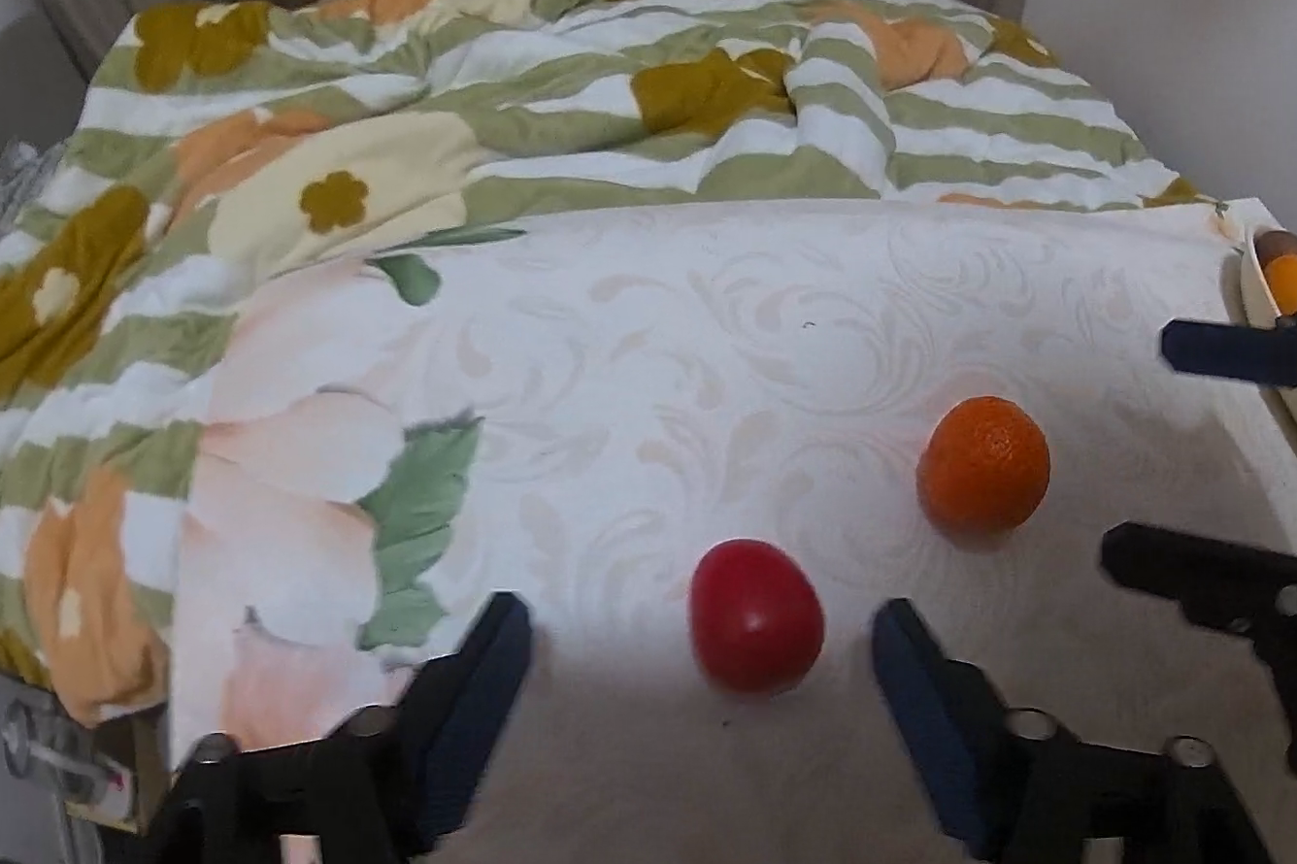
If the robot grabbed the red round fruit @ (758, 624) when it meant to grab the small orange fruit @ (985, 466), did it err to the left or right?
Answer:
left
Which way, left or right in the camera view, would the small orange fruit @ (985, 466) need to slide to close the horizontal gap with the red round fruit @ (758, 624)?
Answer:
left
